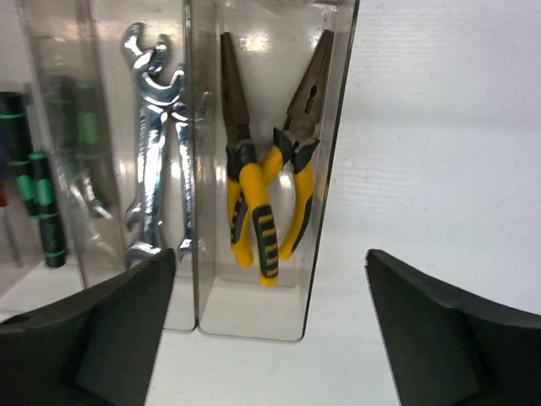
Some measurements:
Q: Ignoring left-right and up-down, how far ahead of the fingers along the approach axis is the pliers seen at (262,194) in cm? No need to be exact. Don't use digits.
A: Seven centimetres
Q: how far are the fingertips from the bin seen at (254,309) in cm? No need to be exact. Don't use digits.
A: Seventeen centimetres
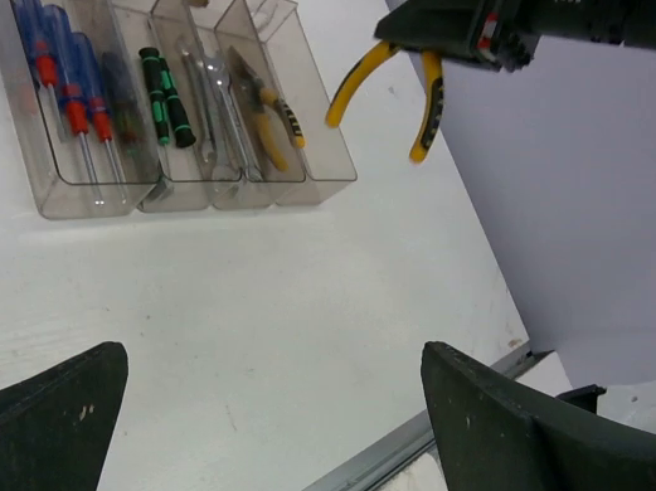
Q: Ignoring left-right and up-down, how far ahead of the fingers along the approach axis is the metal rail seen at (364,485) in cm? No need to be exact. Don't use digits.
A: Eight centimetres
